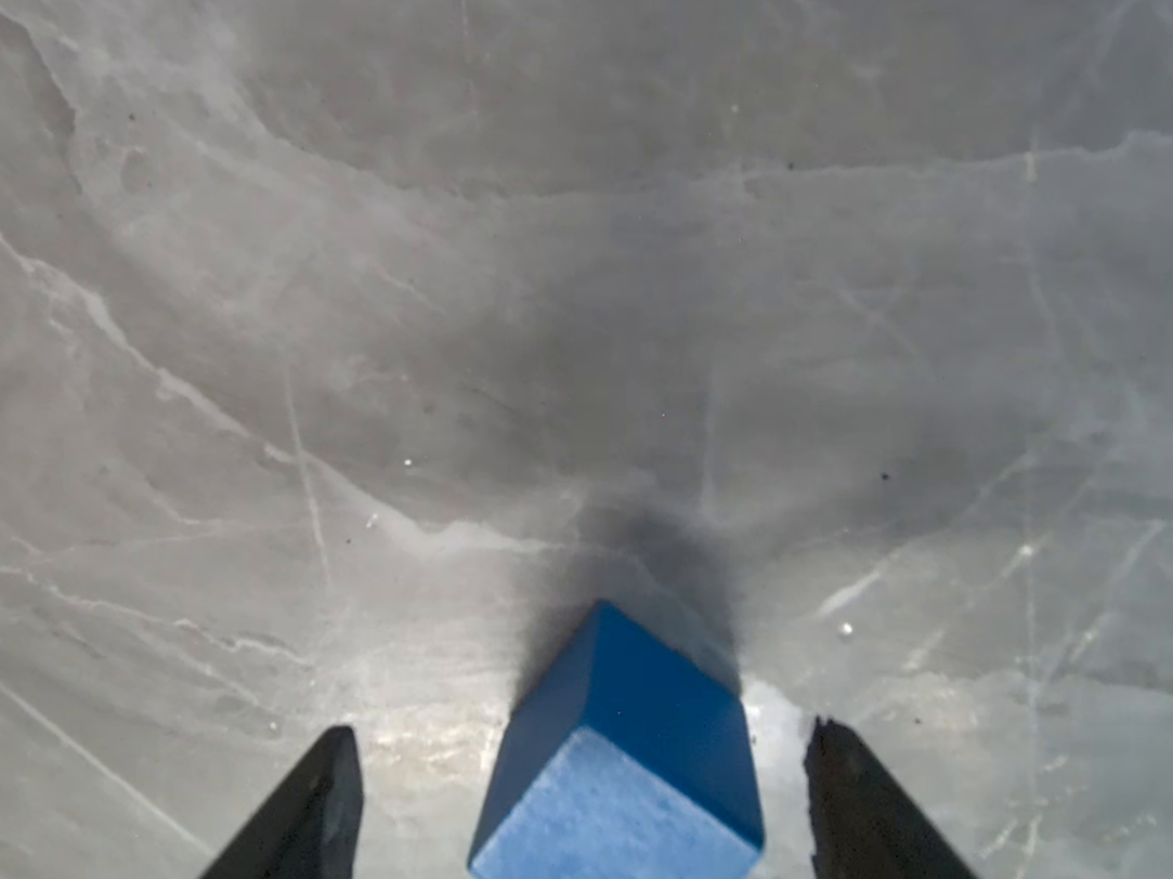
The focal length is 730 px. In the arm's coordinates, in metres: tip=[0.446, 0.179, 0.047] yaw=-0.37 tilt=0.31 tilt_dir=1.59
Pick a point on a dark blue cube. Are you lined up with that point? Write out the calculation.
Dark blue cube: at (623, 830)
Going straight down, the gripper lands at: (580, 749)
Error right in the image ≈ 0.006 m
Error up in the image ≈ -0.010 m
Image right, in the arm's axes = (cos(yaw), sin(yaw)) = (cos(-0.37), sin(-0.37)) = (0.932, -0.362)
Image up, in the arm's axes = (-sin(yaw), cos(yaw)) = (0.362, 0.932)
Move = error right * image right + error up * image up = 0.006 * (0.932, -0.362) + (-0.010) * (0.362, 0.932) = (0.002, -0.011) m
Target = tip + move = (0.446, 0.179) + (0.002, -0.011) = (0.448, 0.168) m
Length of the move = sqrt(0.002^2 + (-0.011)^2) = 0.011 m
Lined up (within 0.02 m)? 0.011 < 0.02, so yes
